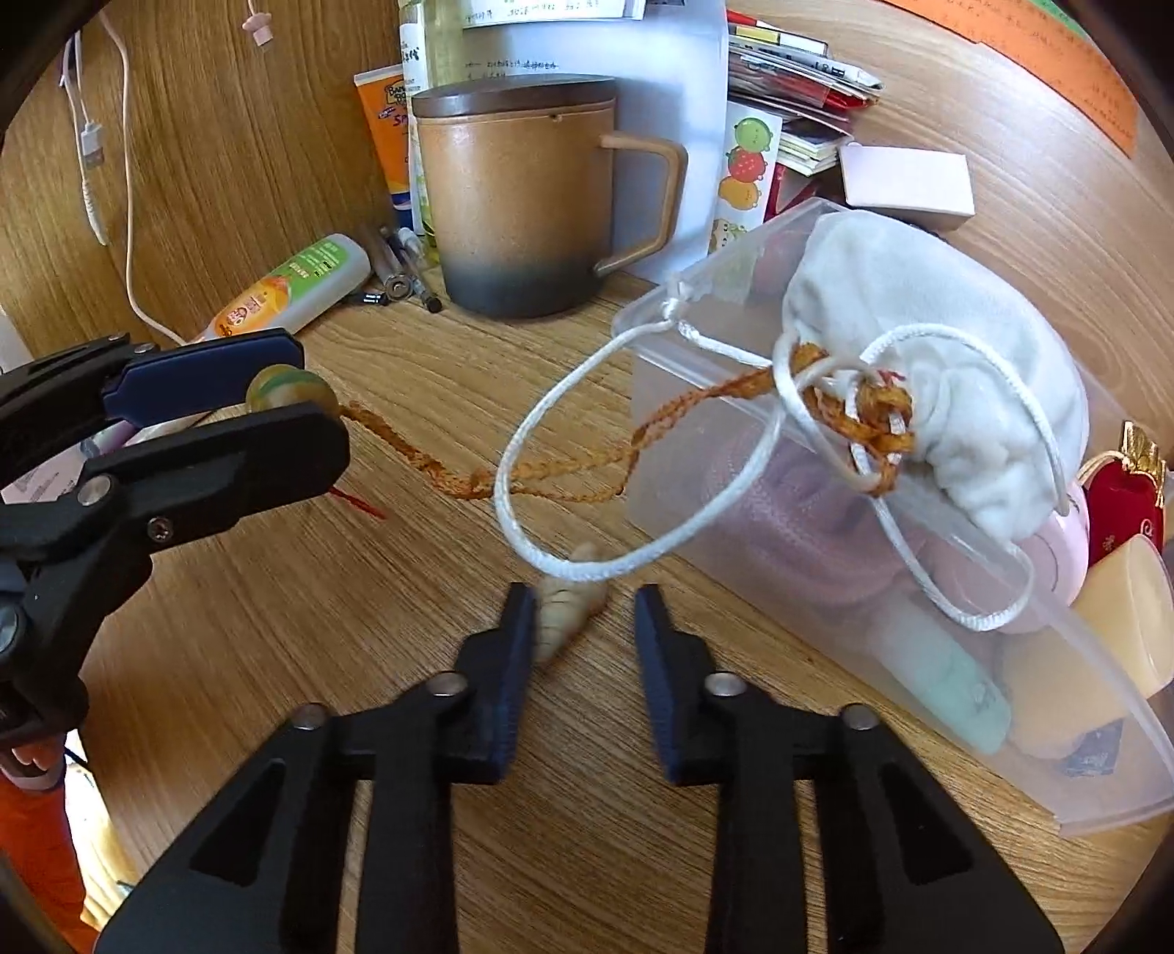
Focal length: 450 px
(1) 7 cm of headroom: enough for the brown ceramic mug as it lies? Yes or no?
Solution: No.
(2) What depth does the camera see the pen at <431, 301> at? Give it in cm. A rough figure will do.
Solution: 21
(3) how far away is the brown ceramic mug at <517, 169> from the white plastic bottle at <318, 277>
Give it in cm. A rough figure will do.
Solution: 14
